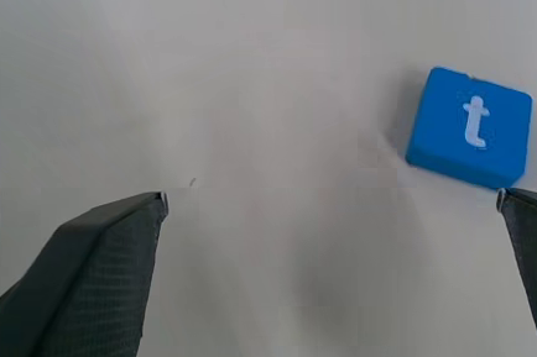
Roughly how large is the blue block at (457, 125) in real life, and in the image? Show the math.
True size ≈ 3.2 cm
Endpoints: (418, 114), (527, 145)
Size in the image = √((527 − 418)² + (145 − 114)²) = 113 px
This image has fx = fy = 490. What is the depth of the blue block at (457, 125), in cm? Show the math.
Distance from the camera = focal length × true size / size in the image = 490 × 3.2 / 113 = 13.9 cm
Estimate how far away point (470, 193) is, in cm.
14.1
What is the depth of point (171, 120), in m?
0.146
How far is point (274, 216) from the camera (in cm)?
13.6
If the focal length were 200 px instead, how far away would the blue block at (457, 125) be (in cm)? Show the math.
Distance from the camera = focal length × true size / size in the image = 200 × 3.2 / 113 = 5.7 cm
